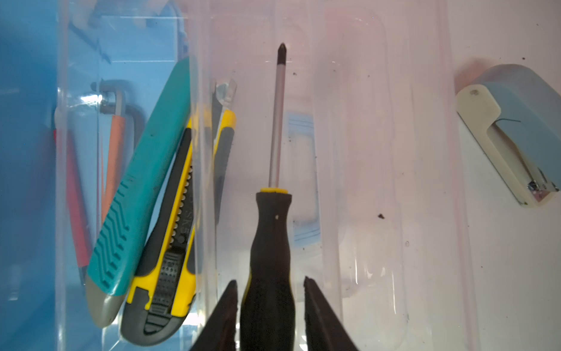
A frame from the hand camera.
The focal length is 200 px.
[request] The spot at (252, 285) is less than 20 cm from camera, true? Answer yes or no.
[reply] Yes.
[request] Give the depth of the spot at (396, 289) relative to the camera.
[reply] 22.8 cm.
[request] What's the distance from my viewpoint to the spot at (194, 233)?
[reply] 12.2 cm.
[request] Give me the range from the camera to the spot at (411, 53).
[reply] 24.9 cm.
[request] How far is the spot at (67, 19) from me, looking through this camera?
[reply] 15.1 cm.
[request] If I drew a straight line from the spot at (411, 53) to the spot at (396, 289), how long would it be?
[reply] 25.5 cm.
